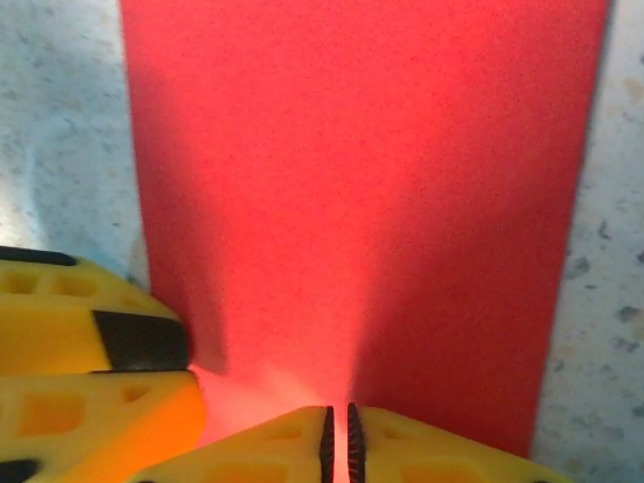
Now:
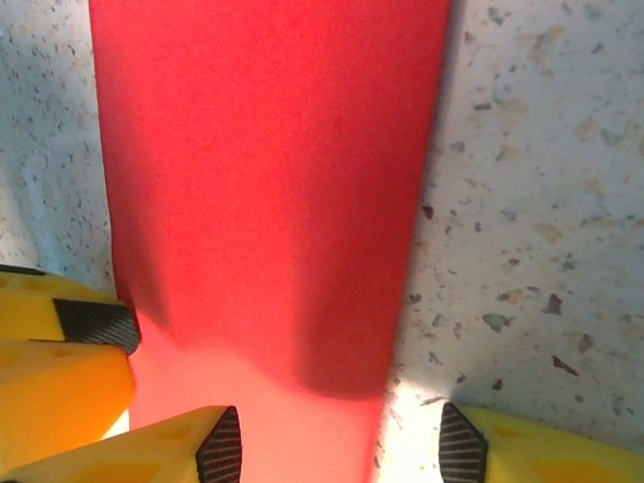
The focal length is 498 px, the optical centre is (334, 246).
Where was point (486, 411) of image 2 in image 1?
on the gripper
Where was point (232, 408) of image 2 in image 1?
on the gripper
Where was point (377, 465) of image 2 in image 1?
out of view
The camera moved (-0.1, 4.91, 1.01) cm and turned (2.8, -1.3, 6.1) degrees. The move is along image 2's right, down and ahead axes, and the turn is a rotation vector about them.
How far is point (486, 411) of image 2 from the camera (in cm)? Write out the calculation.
Match in image 1: it moves with the camera, so can't triangulate
Estimated depth ≈ 8.5 cm
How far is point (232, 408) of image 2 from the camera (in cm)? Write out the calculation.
Match in image 1: it moves with the camera, so can't triangulate
Estimated depth ≈ 8.9 cm
